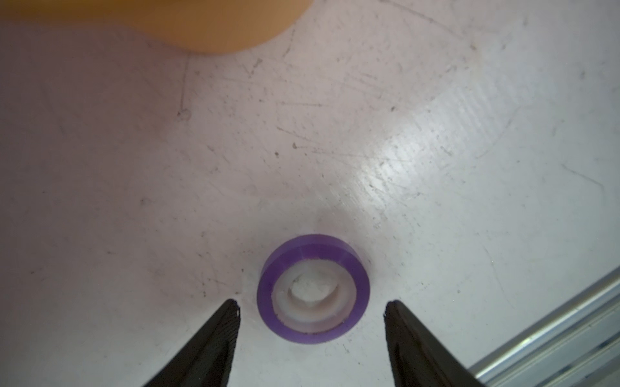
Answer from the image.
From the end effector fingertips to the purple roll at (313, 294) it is 1.4 cm.
